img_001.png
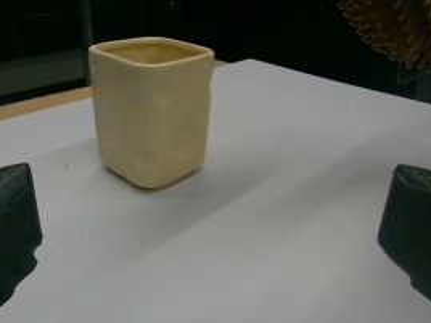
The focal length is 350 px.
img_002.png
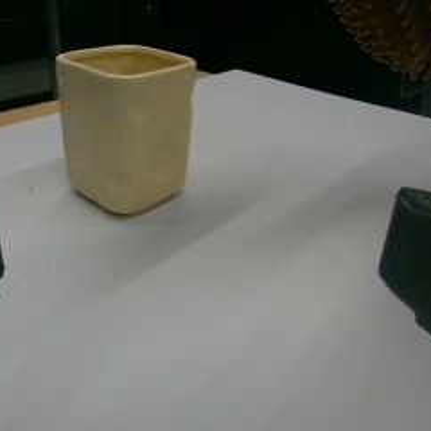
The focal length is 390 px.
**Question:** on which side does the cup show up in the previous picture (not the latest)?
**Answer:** left

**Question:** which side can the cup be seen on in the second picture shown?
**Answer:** left

